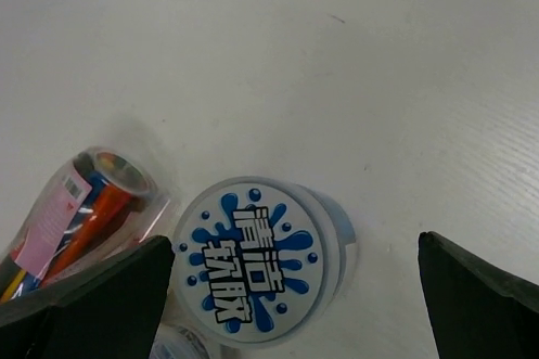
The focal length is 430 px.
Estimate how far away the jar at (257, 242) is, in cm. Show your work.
Physical size ≈ 6.1 cm
Edge pixels: (256, 176), (260, 346)
Size in the image = sqrt((260 - 256)^2 + (346 - 176)^2) = 170 px
Depth = focal length * physical size / size in the image = 430 * 6.1 / 170 = 15.4 cm
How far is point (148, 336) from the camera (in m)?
0.127
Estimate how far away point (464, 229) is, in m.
0.205
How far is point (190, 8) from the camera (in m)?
0.251
